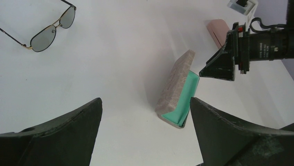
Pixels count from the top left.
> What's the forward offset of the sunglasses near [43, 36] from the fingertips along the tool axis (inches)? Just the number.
6.9
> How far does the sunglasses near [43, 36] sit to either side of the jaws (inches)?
left: 8.0
